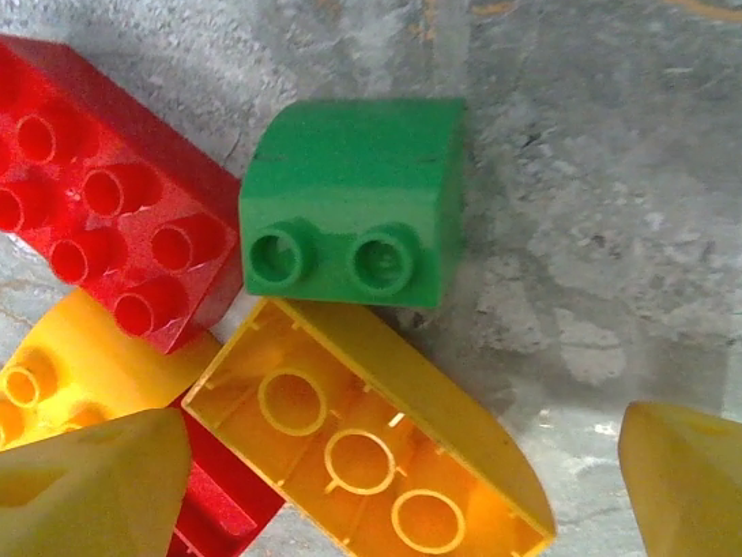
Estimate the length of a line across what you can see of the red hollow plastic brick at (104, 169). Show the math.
Real size: about 3.6 cm
Opposite edges: (39, 252), (150, 112)
Apparent size = sqrt((150 - 39)^2 + (252 - 112)^2) = 179 px
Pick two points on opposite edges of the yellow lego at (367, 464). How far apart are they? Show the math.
Real size: about 3.6 cm
Opposite edges: (318, 522), (444, 376)
Apparent size = sqrt((444 - 318)^2 + (522 - 376)^2) = 193 px
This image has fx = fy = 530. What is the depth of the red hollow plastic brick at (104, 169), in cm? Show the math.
Depth = focal length * real size / apparent size = 530 * 3.6 / 179 = 10.7 cm
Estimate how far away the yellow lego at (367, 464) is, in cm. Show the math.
Depth = focal length * real size / apparent size = 530 * 3.6 / 193 = 9.9 cm
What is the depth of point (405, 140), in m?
0.084
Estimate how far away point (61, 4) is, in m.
0.114
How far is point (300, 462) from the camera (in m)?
0.100
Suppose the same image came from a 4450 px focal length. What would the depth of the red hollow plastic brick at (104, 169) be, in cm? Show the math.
Depth = focal length * real size / apparent size = 4450 * 3.6 / 179 = 89.5 cm
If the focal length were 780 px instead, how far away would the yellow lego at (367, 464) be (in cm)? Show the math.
Depth = focal length * real size / apparent size = 780 * 3.6 / 193 = 14.5 cm
